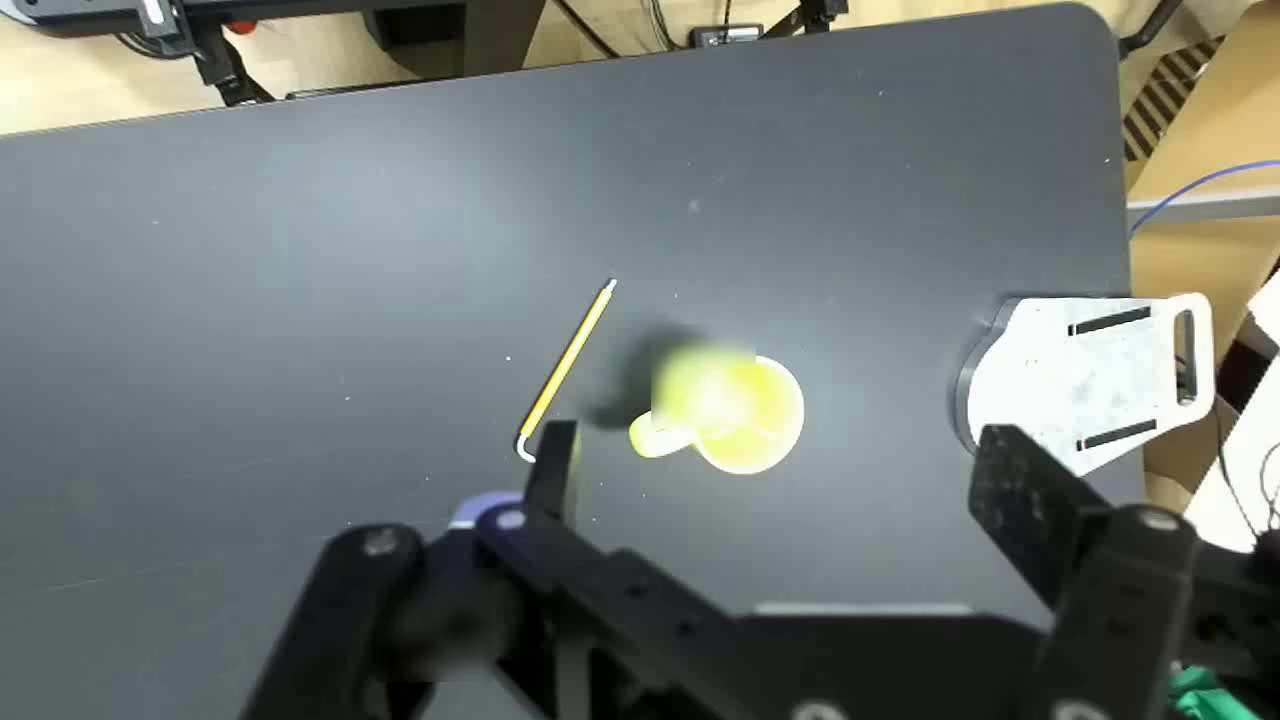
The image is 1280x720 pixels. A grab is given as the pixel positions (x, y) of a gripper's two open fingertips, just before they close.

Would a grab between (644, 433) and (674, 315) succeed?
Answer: No

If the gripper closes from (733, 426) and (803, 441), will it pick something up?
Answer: Yes

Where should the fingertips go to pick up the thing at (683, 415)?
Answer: [[692, 460], [723, 345]]

